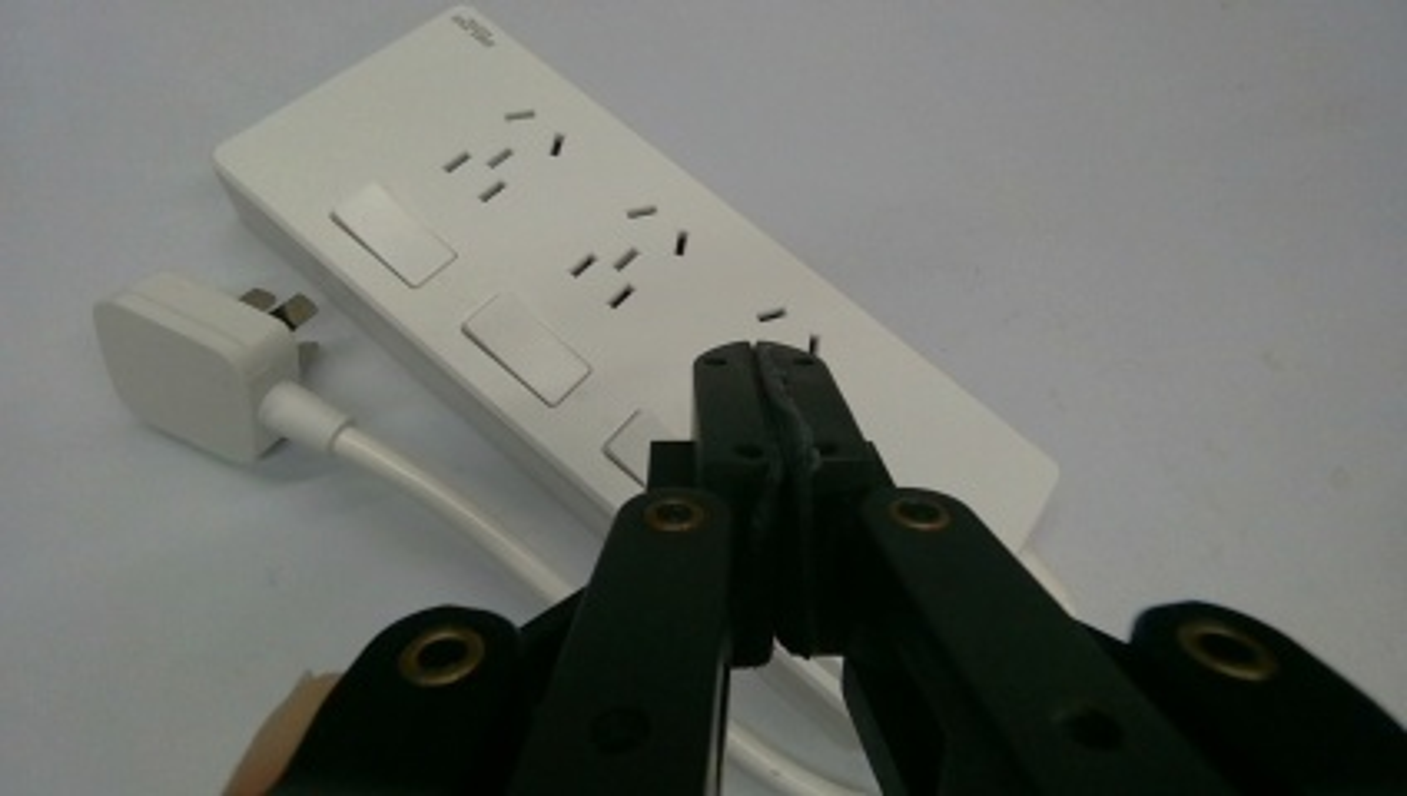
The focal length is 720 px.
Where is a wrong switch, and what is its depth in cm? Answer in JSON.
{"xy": [525, 349], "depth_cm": 16.8}
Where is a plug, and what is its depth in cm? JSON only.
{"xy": [190, 356], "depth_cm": 14.6}
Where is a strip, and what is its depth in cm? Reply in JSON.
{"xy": [549, 250], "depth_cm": 18.0}
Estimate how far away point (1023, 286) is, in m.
0.235
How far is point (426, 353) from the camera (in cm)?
16.6
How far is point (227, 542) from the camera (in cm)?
16.3
